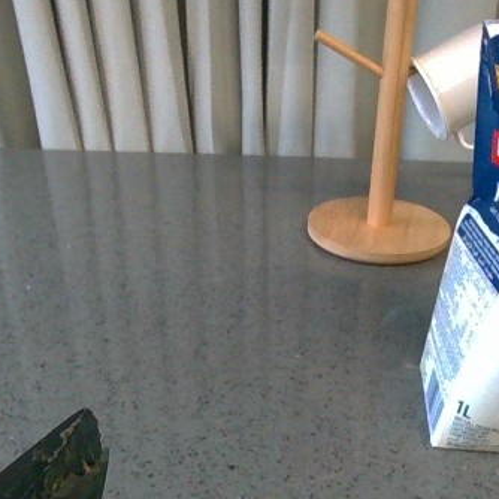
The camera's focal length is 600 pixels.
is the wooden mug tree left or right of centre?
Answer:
right
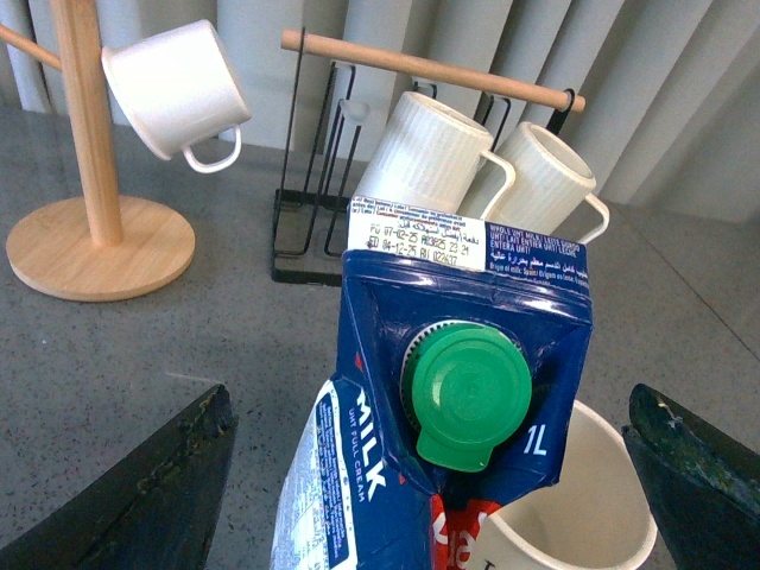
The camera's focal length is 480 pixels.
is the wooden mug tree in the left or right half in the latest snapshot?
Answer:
left
